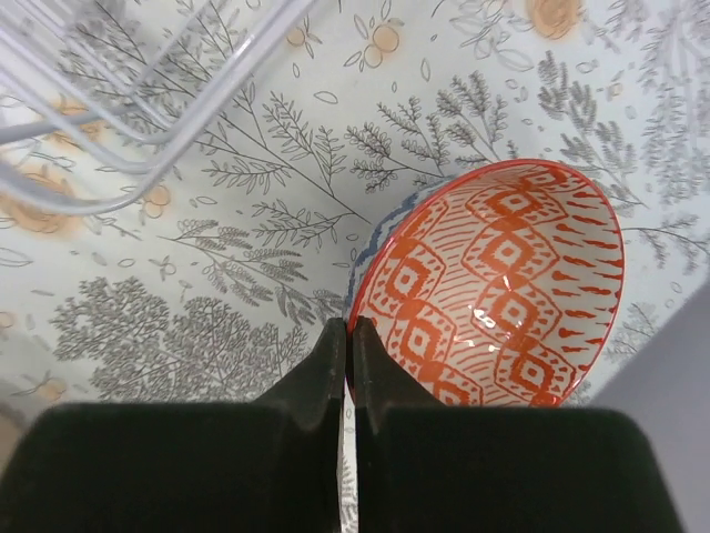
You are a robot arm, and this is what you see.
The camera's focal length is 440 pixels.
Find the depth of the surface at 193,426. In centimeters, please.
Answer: About 3.3 cm.
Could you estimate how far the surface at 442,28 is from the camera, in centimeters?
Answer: 20.8 cm from the camera.
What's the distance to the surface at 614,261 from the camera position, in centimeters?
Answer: The surface at 614,261 sits about 16.7 cm away.
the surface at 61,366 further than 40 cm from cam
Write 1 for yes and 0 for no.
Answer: 0
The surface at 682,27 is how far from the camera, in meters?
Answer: I'd estimate 0.231 m.
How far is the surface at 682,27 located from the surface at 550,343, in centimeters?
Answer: That's roughly 19.2 cm.
